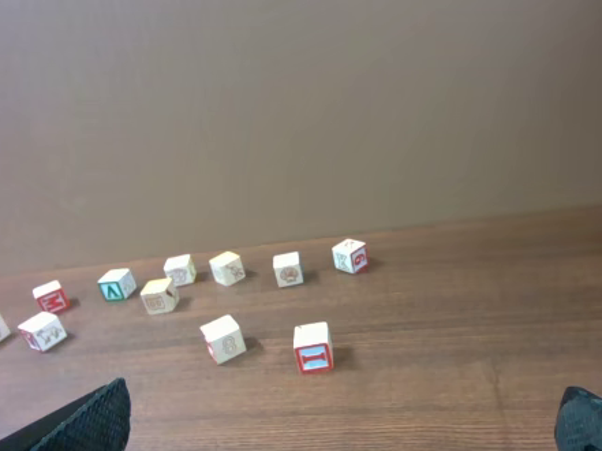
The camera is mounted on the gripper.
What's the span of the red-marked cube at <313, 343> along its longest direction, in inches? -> 1.7 inches.
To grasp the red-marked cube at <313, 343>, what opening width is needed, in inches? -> 1.2 inches.
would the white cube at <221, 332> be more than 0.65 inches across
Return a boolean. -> True
